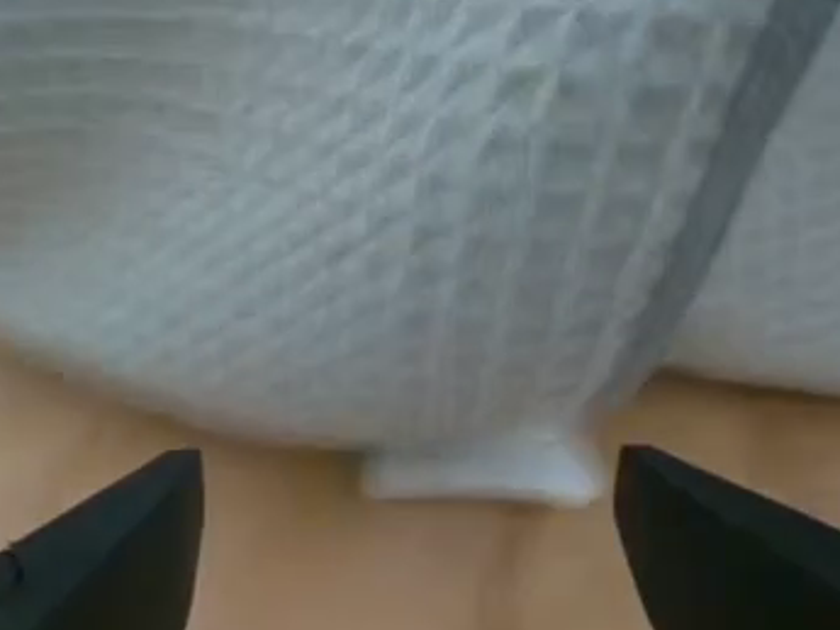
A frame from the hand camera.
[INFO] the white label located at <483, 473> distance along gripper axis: 53 millimetres
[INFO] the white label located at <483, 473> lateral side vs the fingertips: right
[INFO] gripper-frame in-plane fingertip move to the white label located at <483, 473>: right: 20 millimetres / down: 27 millimetres
